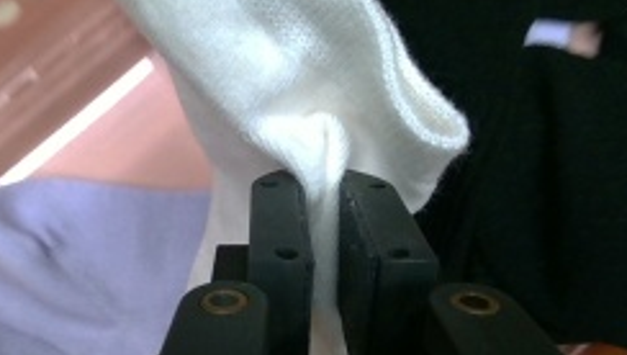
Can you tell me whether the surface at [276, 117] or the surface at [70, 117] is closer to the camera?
The surface at [276, 117]
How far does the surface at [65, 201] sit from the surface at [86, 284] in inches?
About 1 inch
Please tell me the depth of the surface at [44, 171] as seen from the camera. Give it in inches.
About 7 inches
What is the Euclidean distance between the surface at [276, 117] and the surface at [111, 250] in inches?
About 3 inches
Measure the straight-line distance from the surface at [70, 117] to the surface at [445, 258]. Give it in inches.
About 5 inches
